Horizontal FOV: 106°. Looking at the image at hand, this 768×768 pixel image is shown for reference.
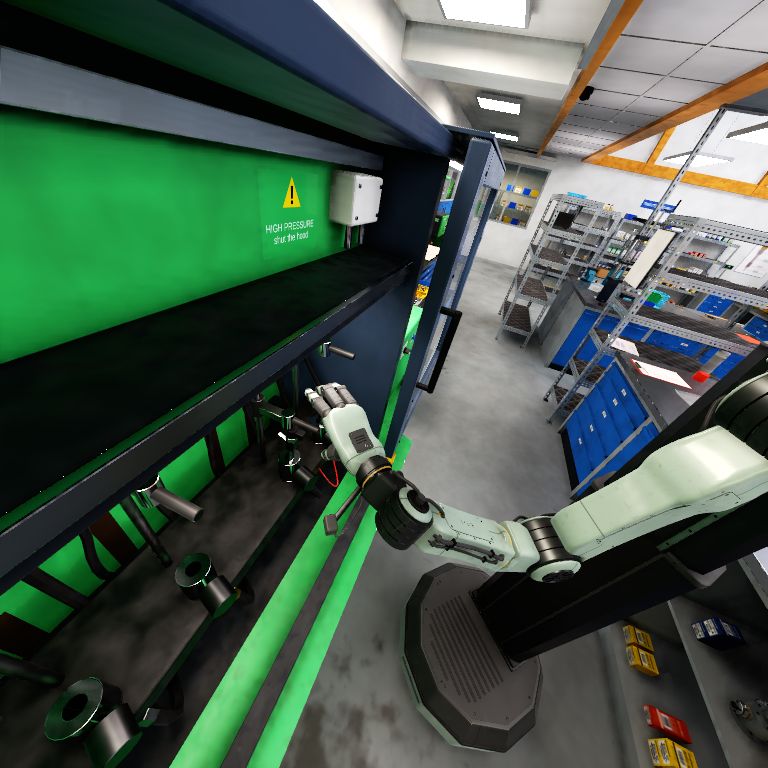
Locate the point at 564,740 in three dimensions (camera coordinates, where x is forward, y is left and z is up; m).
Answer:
(1.159, -0.732, -1.445)

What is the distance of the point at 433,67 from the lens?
2551 millimetres

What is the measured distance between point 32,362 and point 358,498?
0.819 m

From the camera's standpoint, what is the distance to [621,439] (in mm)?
1803

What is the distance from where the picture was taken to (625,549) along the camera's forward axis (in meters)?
0.704

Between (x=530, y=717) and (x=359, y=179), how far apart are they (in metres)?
1.737

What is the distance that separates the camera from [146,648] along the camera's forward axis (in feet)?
1.588

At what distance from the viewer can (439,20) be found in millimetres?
2278

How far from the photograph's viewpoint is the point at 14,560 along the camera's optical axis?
0.142m

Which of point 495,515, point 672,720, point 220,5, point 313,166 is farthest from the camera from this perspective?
point 495,515

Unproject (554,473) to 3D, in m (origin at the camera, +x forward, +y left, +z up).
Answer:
(2.296, -1.370, -0.719)

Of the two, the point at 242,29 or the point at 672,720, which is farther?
the point at 672,720

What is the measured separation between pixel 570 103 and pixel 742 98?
128.6 cm

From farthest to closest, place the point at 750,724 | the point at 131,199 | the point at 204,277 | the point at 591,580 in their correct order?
the point at 750,724
the point at 591,580
the point at 204,277
the point at 131,199

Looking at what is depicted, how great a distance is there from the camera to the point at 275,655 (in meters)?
0.619

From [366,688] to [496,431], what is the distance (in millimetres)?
1948

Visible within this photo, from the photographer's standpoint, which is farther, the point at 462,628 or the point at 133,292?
the point at 462,628

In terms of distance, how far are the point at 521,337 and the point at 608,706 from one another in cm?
394.2

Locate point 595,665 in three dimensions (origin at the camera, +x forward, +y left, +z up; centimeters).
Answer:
(136.9, -101.3, -134.9)

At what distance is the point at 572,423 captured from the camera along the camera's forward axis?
250.8 cm

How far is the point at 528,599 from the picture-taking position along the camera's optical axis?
993 mm

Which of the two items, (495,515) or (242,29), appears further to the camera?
(495,515)

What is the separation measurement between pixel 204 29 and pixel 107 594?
0.803 m
